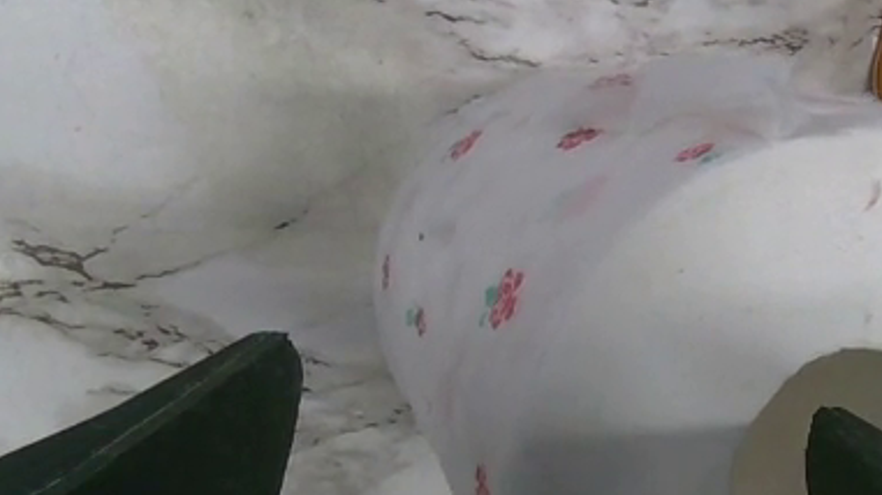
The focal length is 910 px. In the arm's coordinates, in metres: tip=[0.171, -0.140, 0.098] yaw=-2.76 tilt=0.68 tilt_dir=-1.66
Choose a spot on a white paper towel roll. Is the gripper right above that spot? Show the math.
White paper towel roll: pixel (651, 264)
Where the gripper would land: (534, 430)
Error right in the image ~ 0.008 m
Error up in the image ~ 0.032 m
Image right, in the arm's axes = (cos(yaw), sin(yaw)) = (cos(-2.76), sin(-2.76)) = (-0.928, -0.372)
Image up, in the arm's axes = (-sin(yaw), cos(yaw)) = (0.372, -0.928)
Move = error right * image right + error up * image up = 0.008 * (-0.928, -0.372) + 0.032 * (0.372, -0.928) = (0.004, -0.033) m
Target = tip + move = (0.171, -0.140) + (0.004, -0.033) = (0.175, -0.173) m
Length of the move = sqrt(0.004**2 + (-0.033)**2) = 0.033 m
Lined up (within 0.02 m)? 0.033 >= 0.02, so no
